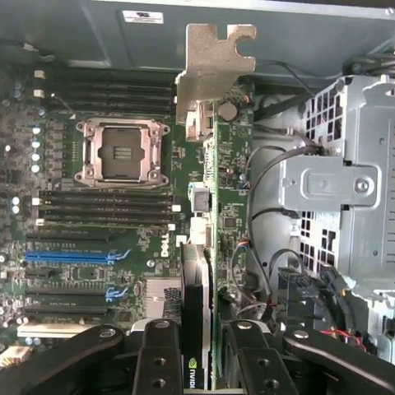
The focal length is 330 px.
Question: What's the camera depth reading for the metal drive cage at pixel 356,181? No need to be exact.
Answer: 29 cm

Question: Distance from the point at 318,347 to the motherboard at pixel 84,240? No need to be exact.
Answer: 30 cm

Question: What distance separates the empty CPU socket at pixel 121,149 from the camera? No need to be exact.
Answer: 35 cm

